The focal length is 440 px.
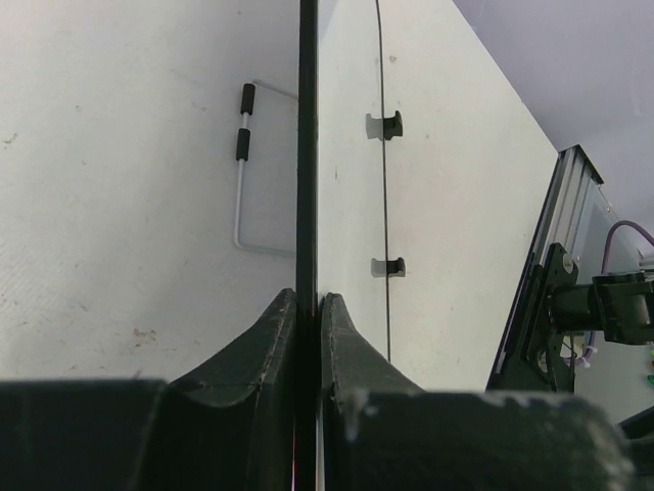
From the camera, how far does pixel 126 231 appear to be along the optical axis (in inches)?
12.26

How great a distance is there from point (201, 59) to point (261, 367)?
34.9 centimetres

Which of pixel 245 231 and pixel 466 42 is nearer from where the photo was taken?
pixel 245 231

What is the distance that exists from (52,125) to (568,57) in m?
0.676

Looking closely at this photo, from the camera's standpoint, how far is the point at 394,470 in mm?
30

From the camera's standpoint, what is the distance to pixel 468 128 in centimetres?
57.5

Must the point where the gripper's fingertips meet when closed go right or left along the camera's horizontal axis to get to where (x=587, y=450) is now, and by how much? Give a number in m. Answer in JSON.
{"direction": "right", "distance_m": 0.024}

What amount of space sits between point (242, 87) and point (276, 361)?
0.346m

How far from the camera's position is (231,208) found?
36.1 cm

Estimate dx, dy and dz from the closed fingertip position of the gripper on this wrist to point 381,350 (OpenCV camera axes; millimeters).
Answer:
(57, 81, 272)

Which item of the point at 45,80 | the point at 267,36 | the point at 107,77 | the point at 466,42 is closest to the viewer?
the point at 45,80

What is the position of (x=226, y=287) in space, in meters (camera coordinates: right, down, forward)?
(-0.079, 0.033, 0.347)

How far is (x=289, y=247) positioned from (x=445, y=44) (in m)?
0.372

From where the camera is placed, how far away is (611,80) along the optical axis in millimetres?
647

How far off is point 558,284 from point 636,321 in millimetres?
124

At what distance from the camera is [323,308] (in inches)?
4.92

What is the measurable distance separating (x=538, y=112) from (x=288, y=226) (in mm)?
554

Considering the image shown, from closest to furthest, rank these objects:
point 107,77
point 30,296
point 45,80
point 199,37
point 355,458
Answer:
point 355,458 → point 30,296 → point 45,80 → point 107,77 → point 199,37

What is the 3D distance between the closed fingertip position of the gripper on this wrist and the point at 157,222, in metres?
0.216

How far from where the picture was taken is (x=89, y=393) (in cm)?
3.3

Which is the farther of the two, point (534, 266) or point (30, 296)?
point (534, 266)

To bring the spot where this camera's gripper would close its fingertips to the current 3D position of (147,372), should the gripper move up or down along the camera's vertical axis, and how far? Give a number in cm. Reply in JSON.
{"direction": "down", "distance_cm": 6.9}

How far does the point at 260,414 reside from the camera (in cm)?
6.0

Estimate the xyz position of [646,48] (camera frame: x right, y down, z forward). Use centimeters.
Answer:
(43.3, -26.6, 59.6)

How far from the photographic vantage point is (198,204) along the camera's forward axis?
0.346 metres

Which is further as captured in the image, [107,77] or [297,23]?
[297,23]

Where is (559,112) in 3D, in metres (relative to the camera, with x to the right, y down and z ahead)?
(0.379, -0.217, 0.719)
